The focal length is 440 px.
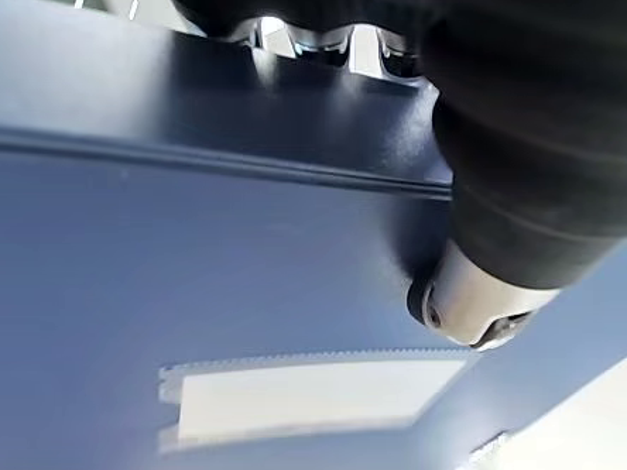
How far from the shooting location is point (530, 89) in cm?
5.7

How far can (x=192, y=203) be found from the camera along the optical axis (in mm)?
97

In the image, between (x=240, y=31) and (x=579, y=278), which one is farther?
(x=240, y=31)

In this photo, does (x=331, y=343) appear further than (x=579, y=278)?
Yes

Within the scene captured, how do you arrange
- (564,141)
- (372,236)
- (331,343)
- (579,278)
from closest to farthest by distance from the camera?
(564,141) → (579,278) → (372,236) → (331,343)

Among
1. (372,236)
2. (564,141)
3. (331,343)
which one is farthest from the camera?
(331,343)

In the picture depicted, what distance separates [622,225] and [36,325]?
129 mm

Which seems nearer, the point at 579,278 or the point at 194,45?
the point at 579,278

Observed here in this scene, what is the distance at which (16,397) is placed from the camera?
13.6cm

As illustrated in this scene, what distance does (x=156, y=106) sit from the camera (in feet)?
0.31

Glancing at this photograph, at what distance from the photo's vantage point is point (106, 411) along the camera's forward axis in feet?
0.48

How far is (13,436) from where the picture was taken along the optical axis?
15.0cm

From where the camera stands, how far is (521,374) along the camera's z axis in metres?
0.17

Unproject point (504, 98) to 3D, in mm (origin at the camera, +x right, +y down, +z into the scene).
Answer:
(27, -19, 61)

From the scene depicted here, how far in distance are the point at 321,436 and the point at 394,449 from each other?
44 mm

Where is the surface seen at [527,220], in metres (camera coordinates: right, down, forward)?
(0.036, -0.002, 0.072)

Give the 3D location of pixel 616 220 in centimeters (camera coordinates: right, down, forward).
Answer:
(4.7, -0.2, 6.4)

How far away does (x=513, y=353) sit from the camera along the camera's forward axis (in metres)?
0.16

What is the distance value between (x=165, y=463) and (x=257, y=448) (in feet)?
0.11

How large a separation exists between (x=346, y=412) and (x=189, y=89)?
0.437 feet

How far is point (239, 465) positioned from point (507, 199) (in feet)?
0.56

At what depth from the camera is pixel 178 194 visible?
95mm

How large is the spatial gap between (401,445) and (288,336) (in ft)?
0.36
